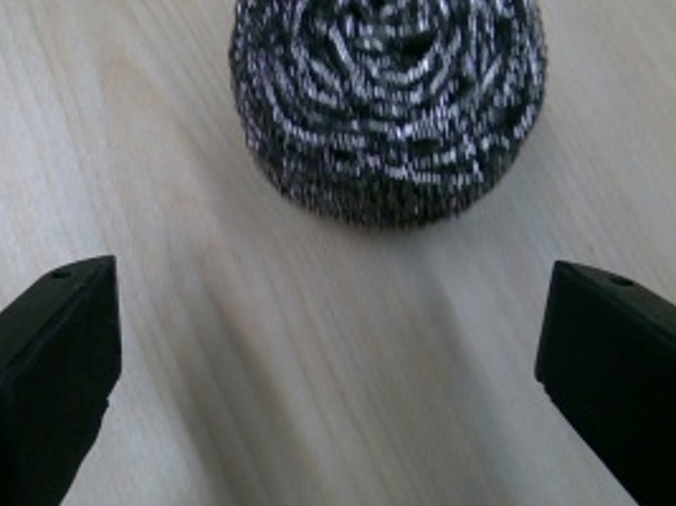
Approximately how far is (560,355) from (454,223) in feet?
0.154

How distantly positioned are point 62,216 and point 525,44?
0.336ft

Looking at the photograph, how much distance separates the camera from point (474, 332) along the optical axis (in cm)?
13.0

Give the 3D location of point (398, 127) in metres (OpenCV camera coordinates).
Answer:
(0.010, -0.021, 0.095)

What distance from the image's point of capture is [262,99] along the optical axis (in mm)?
96

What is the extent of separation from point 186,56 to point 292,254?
2.12 inches

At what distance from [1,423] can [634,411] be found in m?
0.079

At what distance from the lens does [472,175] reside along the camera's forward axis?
0.326ft

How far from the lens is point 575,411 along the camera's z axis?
0.088 meters

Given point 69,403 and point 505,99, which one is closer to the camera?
point 69,403

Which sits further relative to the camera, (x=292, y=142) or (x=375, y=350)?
(x=375, y=350)

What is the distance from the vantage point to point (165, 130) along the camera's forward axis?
12.6 cm

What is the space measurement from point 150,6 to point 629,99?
0.385 ft

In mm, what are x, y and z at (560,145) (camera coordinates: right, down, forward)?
(52, -26, 136)

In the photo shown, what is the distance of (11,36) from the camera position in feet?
0.405

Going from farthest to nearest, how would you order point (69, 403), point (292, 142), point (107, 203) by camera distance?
point (107, 203) > point (292, 142) > point (69, 403)

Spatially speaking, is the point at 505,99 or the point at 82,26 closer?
the point at 505,99

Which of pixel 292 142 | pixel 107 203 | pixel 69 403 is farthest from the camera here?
pixel 107 203

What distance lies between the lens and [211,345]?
12.3cm

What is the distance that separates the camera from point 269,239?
127mm

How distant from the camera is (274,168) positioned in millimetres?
107

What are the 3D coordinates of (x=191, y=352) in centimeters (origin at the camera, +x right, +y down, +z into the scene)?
(-3.3, 2.3, 12.2)

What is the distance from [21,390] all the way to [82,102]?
0.087m
